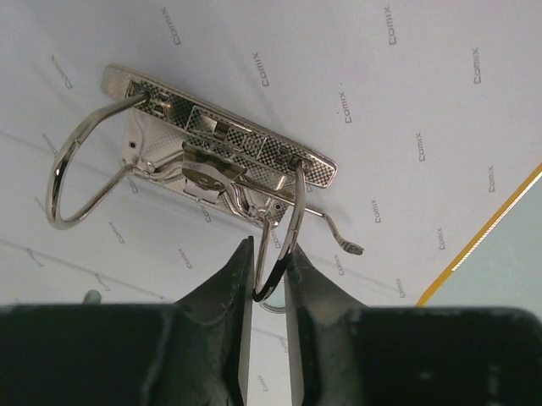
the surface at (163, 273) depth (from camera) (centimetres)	21.0
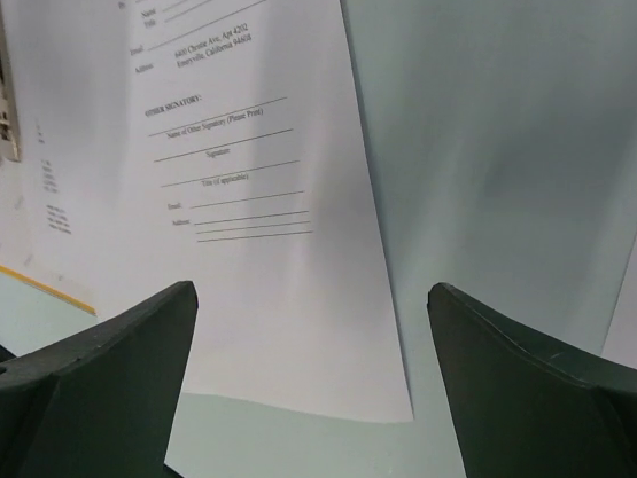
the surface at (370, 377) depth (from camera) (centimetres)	20.5
